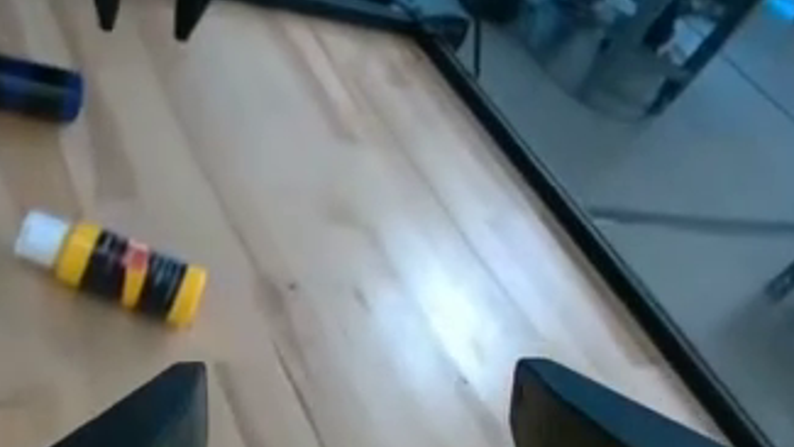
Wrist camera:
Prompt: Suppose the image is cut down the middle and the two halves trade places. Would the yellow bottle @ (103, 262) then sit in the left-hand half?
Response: no

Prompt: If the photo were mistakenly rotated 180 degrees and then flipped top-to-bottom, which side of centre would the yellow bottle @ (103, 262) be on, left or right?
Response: right

